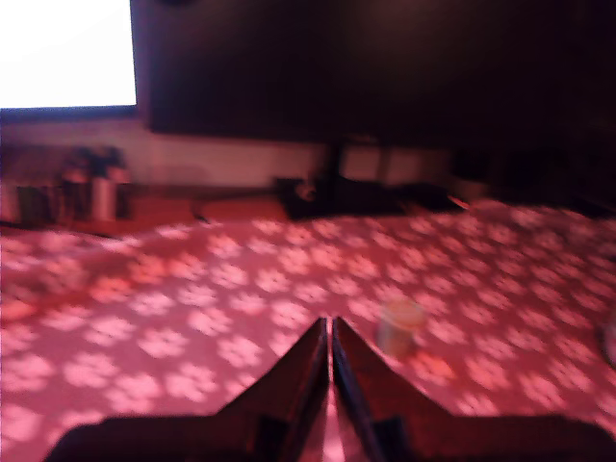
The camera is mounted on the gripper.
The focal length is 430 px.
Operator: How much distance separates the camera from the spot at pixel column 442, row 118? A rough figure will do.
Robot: Approximately 590mm.
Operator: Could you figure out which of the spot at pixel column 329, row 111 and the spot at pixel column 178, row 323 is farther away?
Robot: The spot at pixel column 329, row 111.
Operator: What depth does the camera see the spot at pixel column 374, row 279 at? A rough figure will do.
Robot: Approximately 470mm.
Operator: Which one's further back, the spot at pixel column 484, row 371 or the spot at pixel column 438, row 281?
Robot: The spot at pixel column 438, row 281.
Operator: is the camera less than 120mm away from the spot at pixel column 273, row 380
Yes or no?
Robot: Yes.
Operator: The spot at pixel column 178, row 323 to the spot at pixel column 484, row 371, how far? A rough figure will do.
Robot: Approximately 258mm.
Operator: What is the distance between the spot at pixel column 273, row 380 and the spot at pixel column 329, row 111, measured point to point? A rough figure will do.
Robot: Approximately 501mm.
